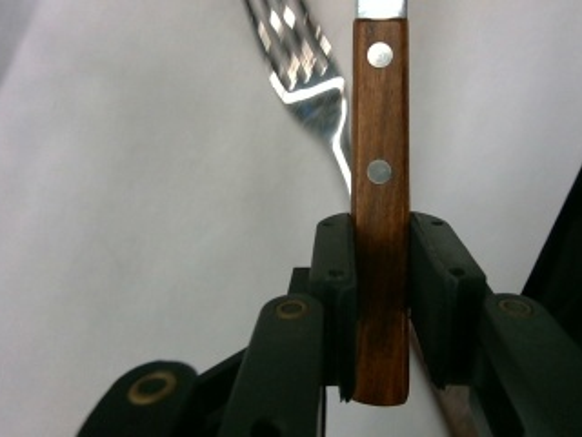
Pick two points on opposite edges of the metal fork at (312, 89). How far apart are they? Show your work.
Physical span ≈ 2.4 cm
Endpoints: (284, 101), (343, 77)
Apparent span = √((343 - 284)² + (101 - 77)²) = 64 px
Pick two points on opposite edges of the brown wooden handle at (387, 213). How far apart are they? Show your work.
Physical span ≈ 1.2 cm
Endpoints: (351, 213), (408, 213)
Apparent span = 408 - 351 = 57 px
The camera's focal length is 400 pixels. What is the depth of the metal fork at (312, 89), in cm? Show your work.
Distance = focal length · physical span / apparent span = 400 · 2.4 / 64 = 15.0 cm
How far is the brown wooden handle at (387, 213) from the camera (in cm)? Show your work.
Distance = focal length · physical span / apparent span = 400 · 1.2 / 57 = 8.4 cm
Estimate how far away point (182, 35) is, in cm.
15.0
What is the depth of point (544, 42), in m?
0.15
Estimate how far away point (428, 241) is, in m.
0.08
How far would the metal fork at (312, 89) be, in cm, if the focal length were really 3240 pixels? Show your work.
Distance = focal length · physical span / apparent span = 3240 · 2.4 / 64 = 121.5 cm
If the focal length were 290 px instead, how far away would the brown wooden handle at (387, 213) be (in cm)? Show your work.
Distance = focal length · physical span / apparent span = 290 · 1.2 / 57 = 6.1 cm
